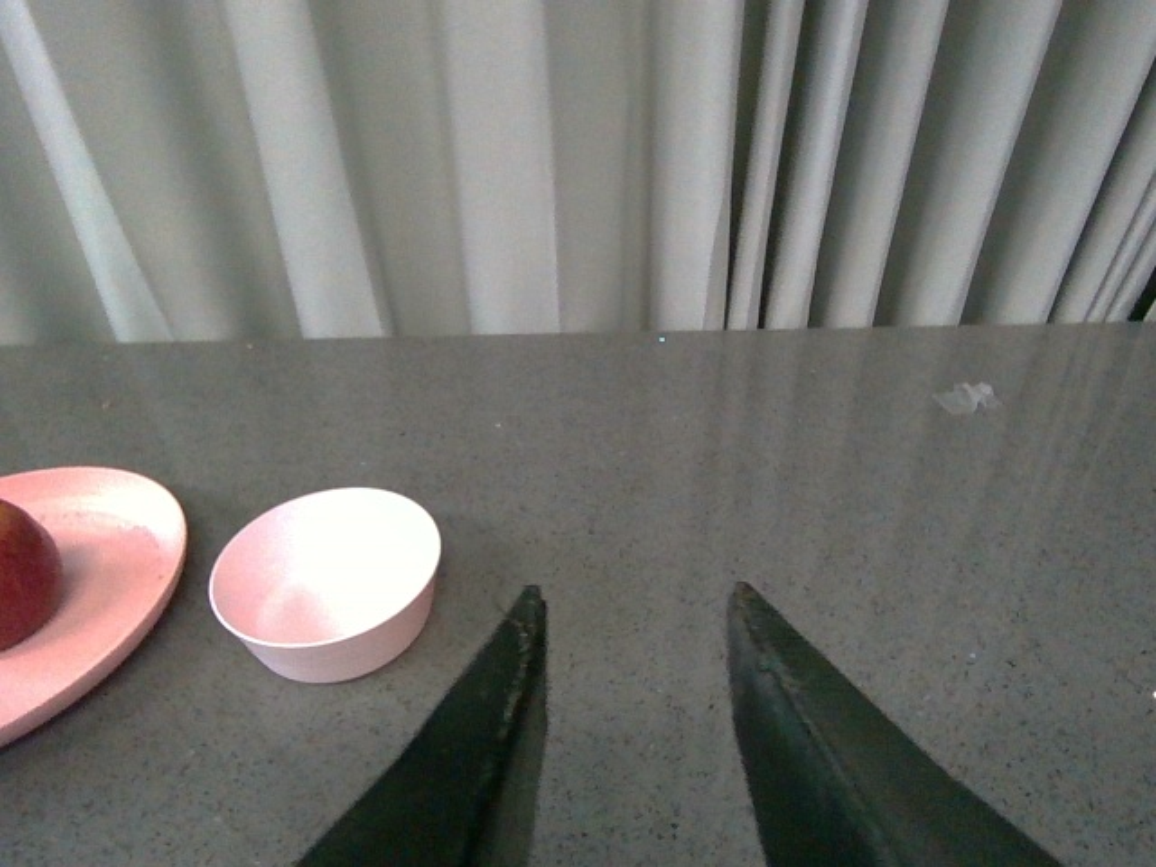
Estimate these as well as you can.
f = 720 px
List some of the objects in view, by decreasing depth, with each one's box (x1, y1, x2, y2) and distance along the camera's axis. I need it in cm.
1. white curtain: [0, 0, 1156, 343]; 63.2 cm
2. pink plate: [0, 468, 186, 746]; 45.6 cm
3. pink bowl: [210, 488, 441, 683]; 42.1 cm
4. red apple: [0, 500, 63, 652]; 38.0 cm

